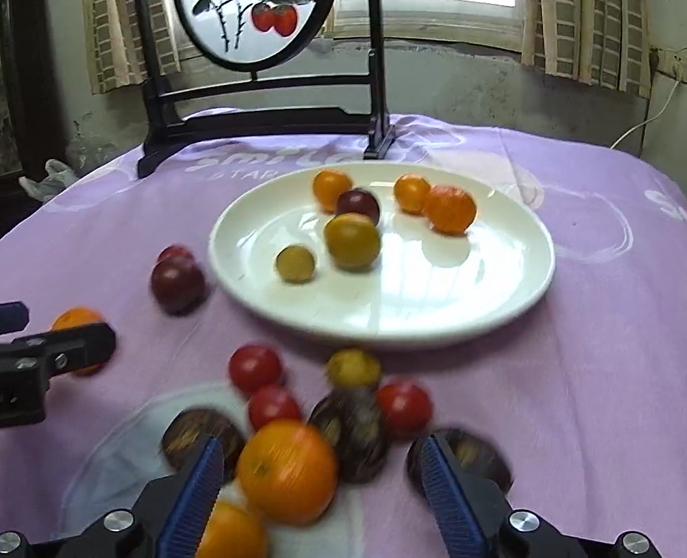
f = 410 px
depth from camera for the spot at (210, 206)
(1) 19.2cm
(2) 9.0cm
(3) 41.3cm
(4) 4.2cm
3
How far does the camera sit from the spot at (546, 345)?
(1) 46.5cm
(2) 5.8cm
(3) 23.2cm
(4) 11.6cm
3
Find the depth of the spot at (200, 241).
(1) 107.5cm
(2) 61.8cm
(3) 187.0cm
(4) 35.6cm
4
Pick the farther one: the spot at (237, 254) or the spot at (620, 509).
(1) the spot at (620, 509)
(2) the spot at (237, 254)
2
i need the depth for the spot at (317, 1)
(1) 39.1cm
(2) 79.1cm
1
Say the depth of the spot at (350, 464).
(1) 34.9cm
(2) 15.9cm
2
